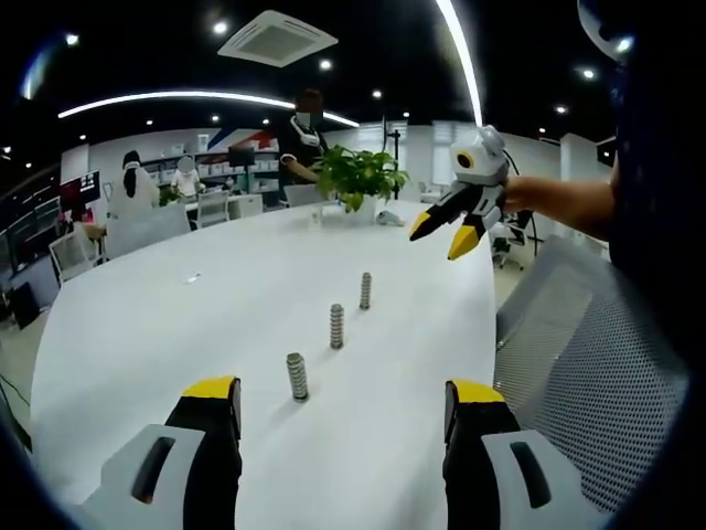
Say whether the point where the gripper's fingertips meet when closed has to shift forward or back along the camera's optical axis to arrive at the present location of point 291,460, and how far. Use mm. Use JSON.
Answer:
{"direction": "forward", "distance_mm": 23}

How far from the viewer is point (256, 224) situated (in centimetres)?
98.9

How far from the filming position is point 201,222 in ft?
7.838

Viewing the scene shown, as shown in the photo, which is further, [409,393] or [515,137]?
[515,137]

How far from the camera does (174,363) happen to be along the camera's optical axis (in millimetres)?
217

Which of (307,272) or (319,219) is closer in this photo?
(307,272)

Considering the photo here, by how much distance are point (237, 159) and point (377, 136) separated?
3112 mm

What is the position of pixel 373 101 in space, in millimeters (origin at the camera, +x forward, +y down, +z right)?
(3803, -3522, 466)

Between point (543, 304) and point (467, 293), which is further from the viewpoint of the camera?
point (467, 293)

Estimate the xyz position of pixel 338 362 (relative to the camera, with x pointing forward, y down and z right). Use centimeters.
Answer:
(25.3, 10.2, -1.4)

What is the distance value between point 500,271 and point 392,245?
293.4 cm

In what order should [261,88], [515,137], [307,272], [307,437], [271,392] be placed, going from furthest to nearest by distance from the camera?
[515,137]
[261,88]
[307,272]
[271,392]
[307,437]

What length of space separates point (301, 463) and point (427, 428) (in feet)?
0.372

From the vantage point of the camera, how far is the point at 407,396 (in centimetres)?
20.7

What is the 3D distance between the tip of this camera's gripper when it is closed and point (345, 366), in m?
0.140

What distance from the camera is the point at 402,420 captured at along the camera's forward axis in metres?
0.180

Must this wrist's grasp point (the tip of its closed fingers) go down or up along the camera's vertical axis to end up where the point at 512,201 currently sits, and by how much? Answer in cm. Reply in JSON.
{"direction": "up", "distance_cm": 16.8}

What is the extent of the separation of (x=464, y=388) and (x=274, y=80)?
14.932 ft

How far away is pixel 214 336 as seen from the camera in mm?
279

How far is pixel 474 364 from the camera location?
0.241 m

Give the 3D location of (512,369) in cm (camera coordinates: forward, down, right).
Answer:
(23.4, 12.6, 21.3)

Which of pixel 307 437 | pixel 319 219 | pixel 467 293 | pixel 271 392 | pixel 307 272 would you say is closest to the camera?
pixel 307 437

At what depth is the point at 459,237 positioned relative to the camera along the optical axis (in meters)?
0.267

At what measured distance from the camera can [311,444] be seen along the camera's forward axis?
0.156 metres

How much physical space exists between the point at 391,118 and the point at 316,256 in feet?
16.935

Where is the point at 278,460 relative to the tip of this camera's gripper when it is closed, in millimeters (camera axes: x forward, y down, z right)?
(21, 93, -62)

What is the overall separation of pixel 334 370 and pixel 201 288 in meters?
0.341
